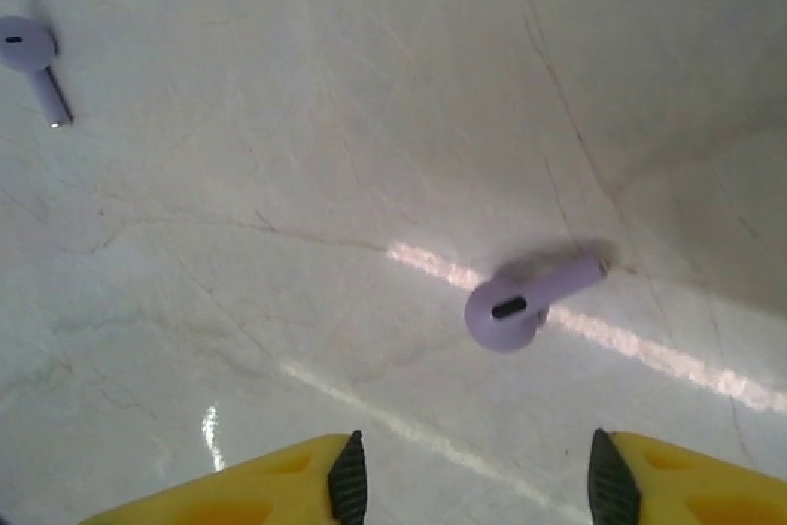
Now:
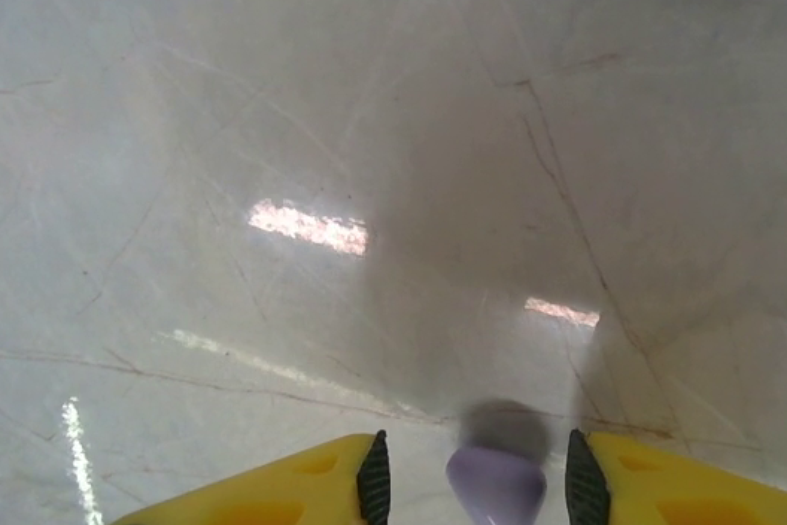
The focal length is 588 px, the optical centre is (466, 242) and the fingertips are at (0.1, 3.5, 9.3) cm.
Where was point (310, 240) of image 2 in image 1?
[390, 116]
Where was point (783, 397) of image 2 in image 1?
[716, 233]
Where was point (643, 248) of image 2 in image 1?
[604, 107]
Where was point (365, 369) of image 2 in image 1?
[420, 217]
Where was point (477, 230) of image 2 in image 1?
[495, 100]
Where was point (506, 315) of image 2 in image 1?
[514, 167]
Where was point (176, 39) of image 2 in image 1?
out of view
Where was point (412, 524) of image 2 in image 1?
[448, 365]
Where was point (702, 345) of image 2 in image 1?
[652, 186]
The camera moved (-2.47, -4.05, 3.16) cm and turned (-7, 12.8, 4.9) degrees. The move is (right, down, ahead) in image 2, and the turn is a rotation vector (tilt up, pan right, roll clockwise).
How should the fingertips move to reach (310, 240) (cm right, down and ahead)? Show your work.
In image 1: (390, 116)
Lens distortion: small
Corrected for the turn = (390, 116) rotated by (7, -12.8, -4.9) degrees = (230, 42)
Shift in y = 42 - 240 = -198 px
Pixels from centre = 42 - 242 = -200 px
Depth = (focal length × move down - pixels from centre × move ahead) / shift = (588 × (-4.05) - (-200) × 3.16) / (-198) = (-2381.4 - (-632)) / (-198) = -1749.4 / (-198) = 8.8 cm
Right of the camera = (x - centre x) × depth / focal length = (310 - 466) × 8.8 / 588 = -2.3 cm
Down from the camera = (y - centre y) × depth / focal length = (240 - 242) × 8.8 / 588 = 0.0 cm
Offset = (right, down, depth) - fingertips = (-2.3, 0.0, 8.8) - (0.1, 3.5, 9.3) = (-2.4, -3.5, -0.5) cm
Between the fingers? no
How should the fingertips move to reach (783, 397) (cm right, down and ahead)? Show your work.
In image 1: (716, 233)
Lens distortion: small
Corrected for the turn = (716, 233) rotated by (7, -12.8, -4.9) degrees = (569, 149)
Shift in y = 149 - 397 = -248 px
Pixels from centre = 149 - 242 = -93 px
Depth = (focal length × move down - pixels from centre × move ahead) / shift = (588 × (-4.05) - (-93) × 3.16) / (-248) = (-2381.4 - (-293.88)) / (-248) = -2087.52 / (-248) = 8.4 cm
Right of the camera = (x - centre x) × depth / focal length = (783 - 466) × 8.4 / 588 = 4.5 cm
Down from the camera = (y - centre y) × depth / focal length = (397 - 242) × 8.4 / 588 = 2.2 cm
Offset = (right, down, depth) - fingertips = (4.5, 2.2, 8.4) - (0.1, 3.5, 9.3) = (4.4, -1.3, -0.9) cm
Between the fingers? maybe
